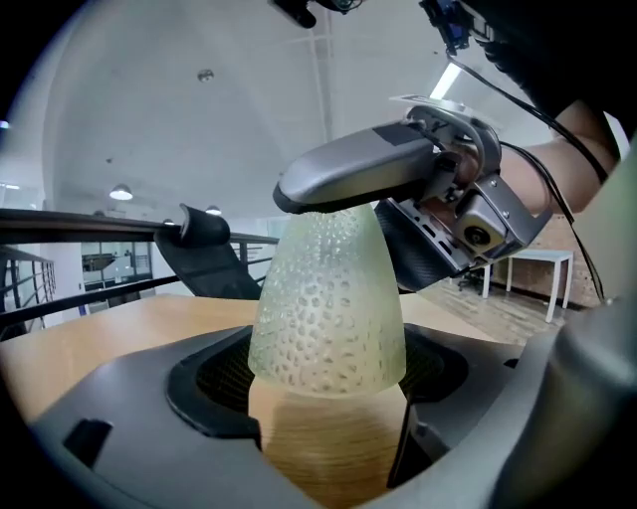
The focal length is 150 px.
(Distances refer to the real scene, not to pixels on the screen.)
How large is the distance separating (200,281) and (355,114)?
374.0 cm

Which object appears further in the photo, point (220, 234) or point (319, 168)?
point (220, 234)

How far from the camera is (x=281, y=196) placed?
0.255ft

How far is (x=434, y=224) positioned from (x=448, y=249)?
0.092ft

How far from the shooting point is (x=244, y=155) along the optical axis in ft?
10.946

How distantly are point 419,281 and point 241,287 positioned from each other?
2.543 feet

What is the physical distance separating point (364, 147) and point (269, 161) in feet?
15.753

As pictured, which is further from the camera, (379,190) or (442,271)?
(442,271)

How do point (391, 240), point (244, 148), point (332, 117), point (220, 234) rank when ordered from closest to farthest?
1. point (391, 240)
2. point (220, 234)
3. point (332, 117)
4. point (244, 148)

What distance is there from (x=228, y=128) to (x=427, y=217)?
13.206 feet

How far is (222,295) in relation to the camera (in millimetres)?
533

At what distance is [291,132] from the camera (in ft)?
9.525

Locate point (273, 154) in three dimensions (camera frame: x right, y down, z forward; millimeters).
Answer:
(-1312, -2682, 3559)

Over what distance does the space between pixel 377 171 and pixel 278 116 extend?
3.712 meters

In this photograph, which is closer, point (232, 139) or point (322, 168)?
point (322, 168)

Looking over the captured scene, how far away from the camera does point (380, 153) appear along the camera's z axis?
7.1 cm

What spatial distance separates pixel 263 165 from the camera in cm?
392.5

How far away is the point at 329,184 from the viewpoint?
0.234ft

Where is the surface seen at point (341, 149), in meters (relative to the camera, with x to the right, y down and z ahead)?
(0.011, -0.059, 0.075)

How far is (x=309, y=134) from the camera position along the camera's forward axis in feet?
10.019

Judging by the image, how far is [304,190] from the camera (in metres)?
0.071

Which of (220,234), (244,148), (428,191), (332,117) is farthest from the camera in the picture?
(244,148)

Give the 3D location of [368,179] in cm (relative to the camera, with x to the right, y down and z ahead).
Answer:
(2.6, -4.1, 7.7)
